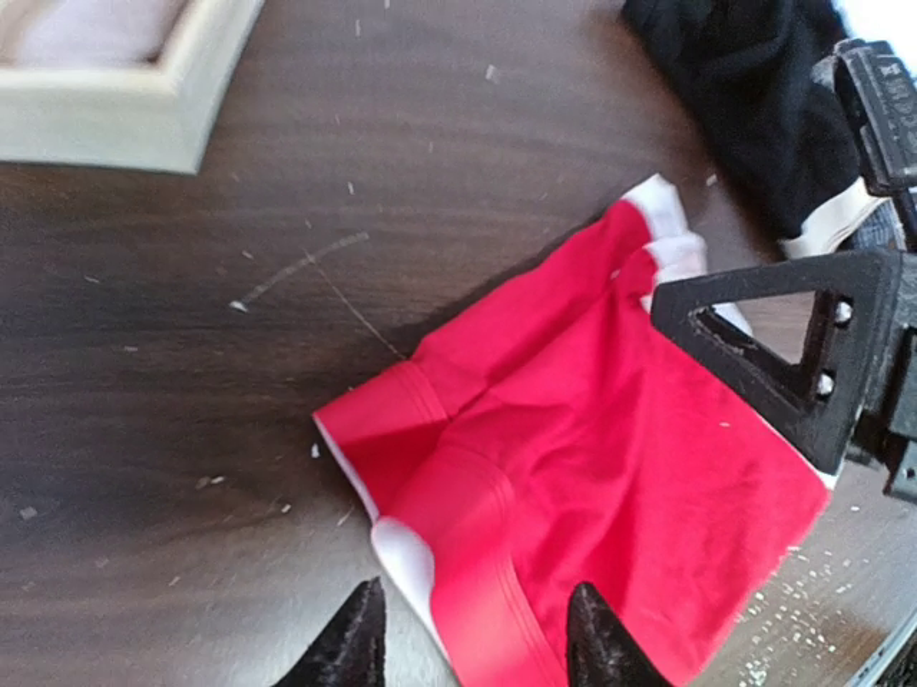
(1) Which way, and how far, should the hand shift sideways to be centered on the red cloth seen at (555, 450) in cm? Tell me briefly.
Solution: Roughly 2.7cm right for the red cloth.
(2) How far does the camera sit from the red cloth in cm? Tell me briefly.
Solution: About 16.6cm from the camera.
